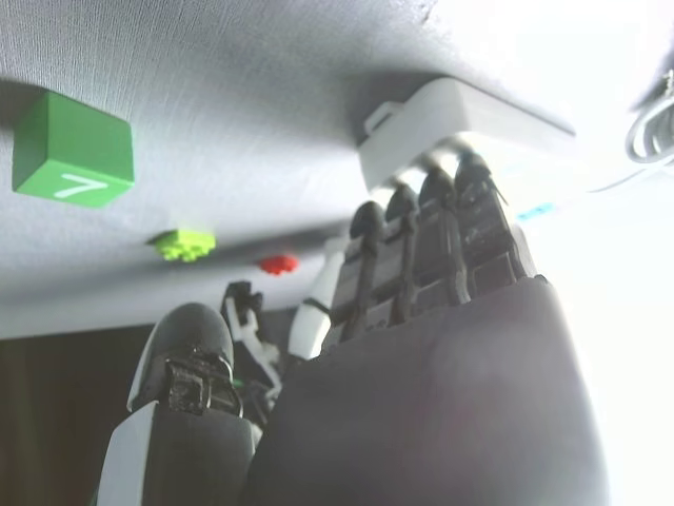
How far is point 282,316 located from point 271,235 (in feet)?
1.66

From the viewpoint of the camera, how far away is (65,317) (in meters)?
0.46

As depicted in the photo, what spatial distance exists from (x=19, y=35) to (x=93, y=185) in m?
0.05

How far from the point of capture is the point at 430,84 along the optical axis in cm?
17.3

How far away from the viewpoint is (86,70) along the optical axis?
0.405 ft

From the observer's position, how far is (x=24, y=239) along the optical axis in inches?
9.28

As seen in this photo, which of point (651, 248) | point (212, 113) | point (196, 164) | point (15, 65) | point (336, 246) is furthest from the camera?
point (651, 248)

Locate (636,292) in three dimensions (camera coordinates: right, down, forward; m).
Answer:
(0.408, 0.044, 0.494)

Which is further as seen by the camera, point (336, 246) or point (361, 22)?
point (336, 246)

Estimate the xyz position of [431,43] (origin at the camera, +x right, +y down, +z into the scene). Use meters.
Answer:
(0.033, -0.096, 0.150)

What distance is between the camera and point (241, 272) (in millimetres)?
433

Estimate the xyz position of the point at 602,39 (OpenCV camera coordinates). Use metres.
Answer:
(0.125, -0.113, 0.170)

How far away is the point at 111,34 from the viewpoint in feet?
0.37

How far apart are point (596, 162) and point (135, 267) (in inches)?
18.26

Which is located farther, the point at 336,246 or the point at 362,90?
the point at 336,246

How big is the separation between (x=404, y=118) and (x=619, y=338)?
54.1 cm

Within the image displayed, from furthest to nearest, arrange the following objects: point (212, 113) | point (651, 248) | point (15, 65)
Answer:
point (651, 248) > point (212, 113) > point (15, 65)

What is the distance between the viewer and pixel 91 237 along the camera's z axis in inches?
10.09

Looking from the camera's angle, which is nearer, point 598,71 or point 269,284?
point 598,71

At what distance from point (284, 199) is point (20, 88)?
159mm

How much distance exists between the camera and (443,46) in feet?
0.50

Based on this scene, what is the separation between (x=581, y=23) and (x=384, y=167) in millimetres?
112

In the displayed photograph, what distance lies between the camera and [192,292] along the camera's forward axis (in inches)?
18.88
